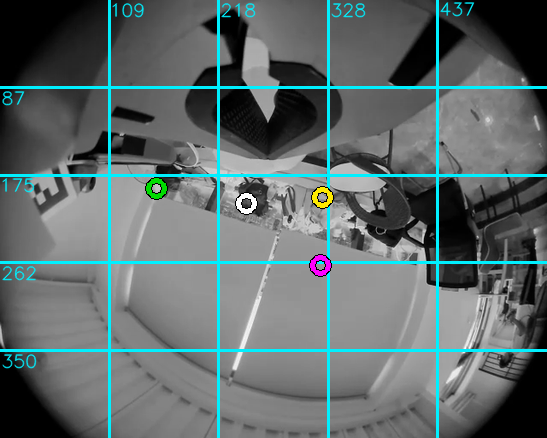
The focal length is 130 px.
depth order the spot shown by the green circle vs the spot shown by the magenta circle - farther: The spot shown by the green circle.
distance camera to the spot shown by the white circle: 1.345 m.
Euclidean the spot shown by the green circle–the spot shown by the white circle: 1.346 m.
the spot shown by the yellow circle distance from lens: 0.997 m.
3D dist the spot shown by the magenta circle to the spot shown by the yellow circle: 0.598 m.
